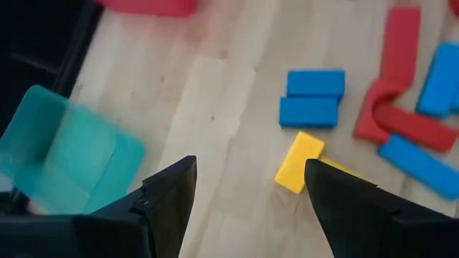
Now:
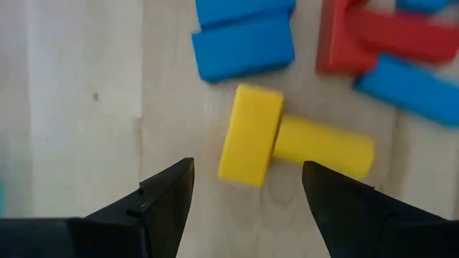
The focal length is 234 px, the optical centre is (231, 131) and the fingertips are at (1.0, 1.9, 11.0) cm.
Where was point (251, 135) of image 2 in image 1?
[299, 161]
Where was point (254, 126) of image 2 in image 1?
[302, 157]
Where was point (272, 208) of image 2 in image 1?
[302, 221]
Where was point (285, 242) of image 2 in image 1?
[305, 248]
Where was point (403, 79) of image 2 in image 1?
[410, 155]
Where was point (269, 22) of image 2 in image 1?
[325, 101]
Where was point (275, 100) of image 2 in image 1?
[319, 144]
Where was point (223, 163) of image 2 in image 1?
[278, 174]
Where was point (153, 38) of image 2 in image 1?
[257, 95]
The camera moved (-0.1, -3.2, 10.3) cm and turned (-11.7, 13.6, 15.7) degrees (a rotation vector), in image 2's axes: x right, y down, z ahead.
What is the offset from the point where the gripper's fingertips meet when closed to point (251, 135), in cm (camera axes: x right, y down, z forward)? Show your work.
In image 1: (299, 161)
Lens distortion: small
With the camera's turn undone = (299, 161) rotated by (11.7, -13.6, -15.7) degrees = (241, 102)
Disparity in y = 102 - 135 = -33 px
Pixels from centre = 102 - 131 = -29 px
Depth = (focal length × move down - pixels from centre × move ahead) / disparity = (234 × (-3.2) - (-29) × 10.3) / (-33) = (-748.8 - (-298.7)) / (-33) = -450.1 / (-33) = 13.6 cm
Right of the camera = (x - centre x) × depth / focal length = (251 - 231) × 13.6 / 234 = 1.2 cm
Down from the camera = (y - centre y) × depth / focal length = (135 - 131) × 13.6 / 234 = 0.2 cm
From the fingertips = (right, down, depth) - fingertips = (1.2, 0.2, 13.6) - (1.0, 1.9, 11.0) = (0.2, -1.7, 2.6) cm
Between the fingers? no
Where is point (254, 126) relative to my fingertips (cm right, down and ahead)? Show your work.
In image 1: (302, 157)
Lens distortion: small
With the camera's turn undone = (302, 157) rotated by (11.7, -13.6, -15.7) degrees = (243, 97)
Disparity in y = 97 - 126 = -29 px
Pixels from centre = 97 - 131 = -34 px
Depth = (focal length × move down - pixels from centre × move ahead) / disparity = (234 × (-3.2) - (-34) × 10.3) / (-29) = (-748.8 - (-350.2)) / (-29) = -398.6 / (-29) = 13.7 cm
Right of the camera = (x - centre x) × depth / focal length = (254 - 231) × 13.7 / 234 = 1.3 cm
Down from the camera = (y - centre y) × depth / focal length = (126 - 131) × 13.7 / 234 = -0.3 cm
From the fingertips = (right, down, depth) - fingertips = (1.3, -0.3, 13.7) - (1.0, 1.9, 11.0) = (0.3, -2.2, 2.7) cm
Between the fingers? no
